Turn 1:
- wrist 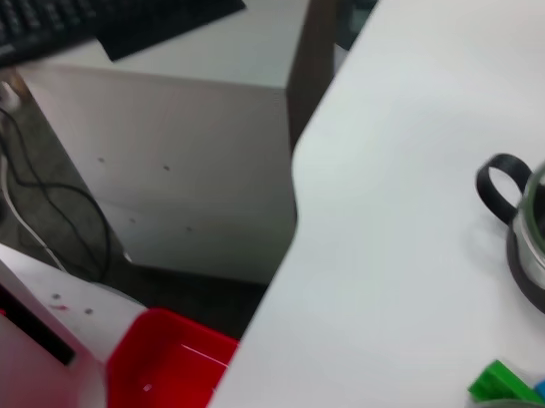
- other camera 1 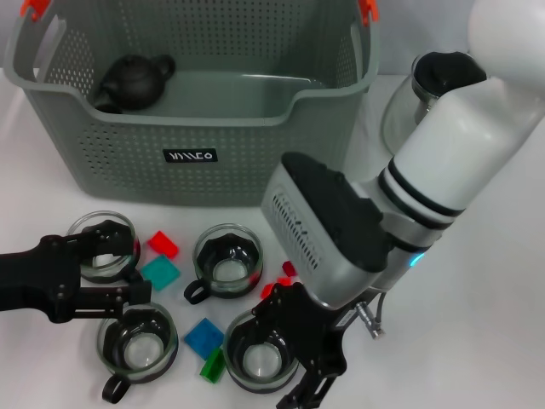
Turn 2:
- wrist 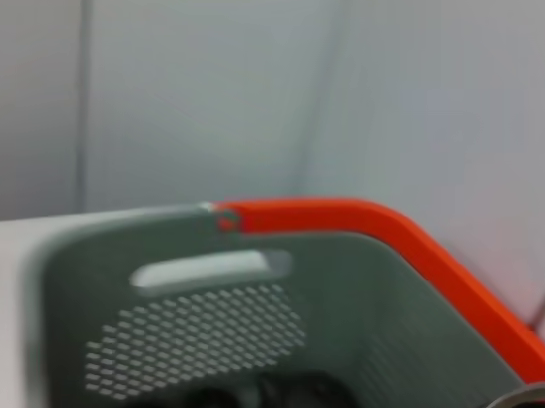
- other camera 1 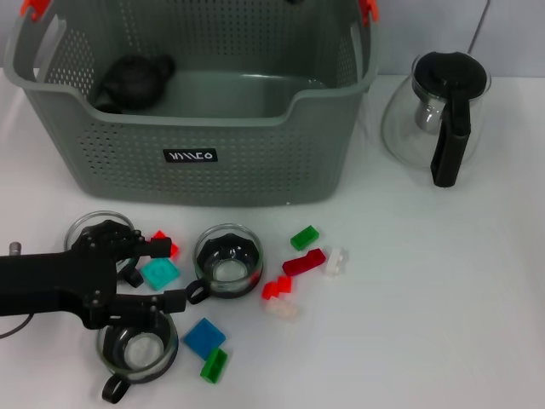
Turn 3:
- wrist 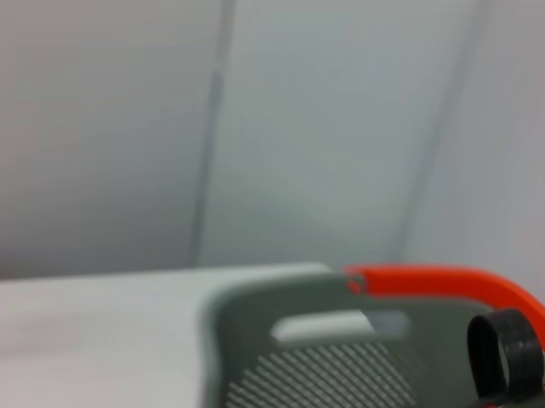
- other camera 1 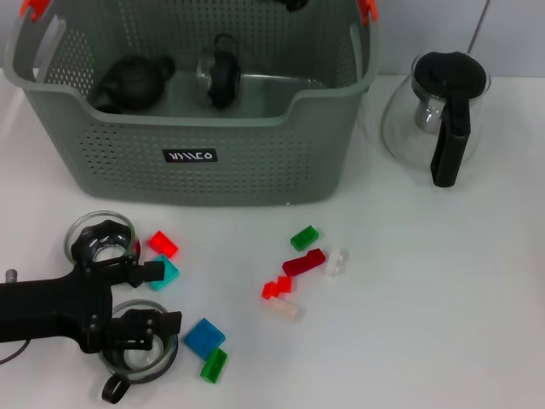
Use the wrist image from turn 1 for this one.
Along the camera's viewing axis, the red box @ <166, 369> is 33.6 inches out.
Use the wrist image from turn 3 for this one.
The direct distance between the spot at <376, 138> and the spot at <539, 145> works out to 9.5 inches.
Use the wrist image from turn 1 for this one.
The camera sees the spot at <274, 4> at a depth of 27.5 inches.
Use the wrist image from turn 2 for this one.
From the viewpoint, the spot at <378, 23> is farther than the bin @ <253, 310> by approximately 8.7 inches.
